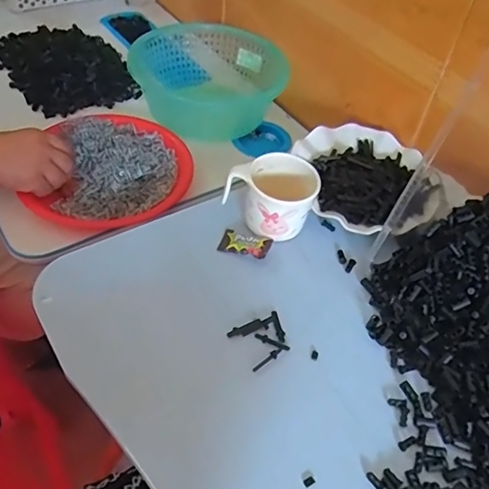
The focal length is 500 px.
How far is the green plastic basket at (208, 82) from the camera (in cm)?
79.2
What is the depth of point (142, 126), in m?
0.66
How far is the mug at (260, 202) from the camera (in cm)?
54.4
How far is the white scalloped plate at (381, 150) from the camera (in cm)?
61.5
